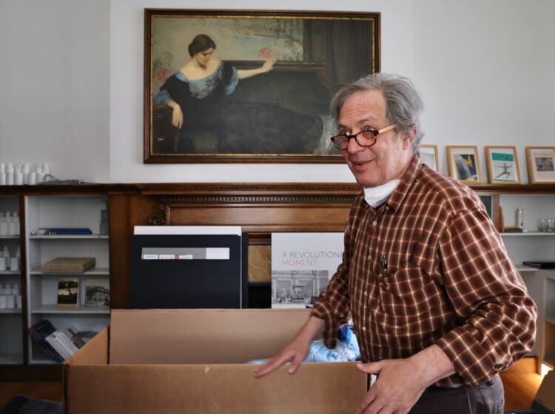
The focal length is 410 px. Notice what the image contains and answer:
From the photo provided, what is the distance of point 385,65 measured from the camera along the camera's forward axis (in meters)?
3.27

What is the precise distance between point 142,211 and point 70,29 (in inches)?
71.0

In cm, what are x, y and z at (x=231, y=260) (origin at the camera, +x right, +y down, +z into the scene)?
(-32, 38, 291)

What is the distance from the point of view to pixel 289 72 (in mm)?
3299

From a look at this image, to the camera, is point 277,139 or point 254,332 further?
point 277,139

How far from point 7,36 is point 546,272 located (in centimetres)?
501

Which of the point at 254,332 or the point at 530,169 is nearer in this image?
the point at 254,332

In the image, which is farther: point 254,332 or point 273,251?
point 273,251

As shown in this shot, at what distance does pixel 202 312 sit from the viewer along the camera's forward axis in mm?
1406

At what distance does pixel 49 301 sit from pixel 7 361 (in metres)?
0.55

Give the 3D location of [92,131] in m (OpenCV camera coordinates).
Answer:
(-1.63, -0.67, 3.64)

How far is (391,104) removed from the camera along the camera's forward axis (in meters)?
1.07

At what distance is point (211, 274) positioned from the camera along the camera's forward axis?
9.49 ft

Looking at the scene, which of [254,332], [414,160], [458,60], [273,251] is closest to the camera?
[414,160]

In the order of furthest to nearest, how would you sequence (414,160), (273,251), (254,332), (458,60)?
(458,60) > (273,251) > (254,332) > (414,160)

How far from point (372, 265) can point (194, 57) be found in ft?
8.92

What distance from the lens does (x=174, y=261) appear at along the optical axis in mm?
2912

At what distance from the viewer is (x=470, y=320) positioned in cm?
82

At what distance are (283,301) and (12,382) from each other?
7.66 ft

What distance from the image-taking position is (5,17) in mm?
3627

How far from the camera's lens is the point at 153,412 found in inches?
33.8

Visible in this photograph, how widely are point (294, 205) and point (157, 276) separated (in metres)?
1.15

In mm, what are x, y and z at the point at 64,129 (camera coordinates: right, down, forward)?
(-1884, -689, 3654)
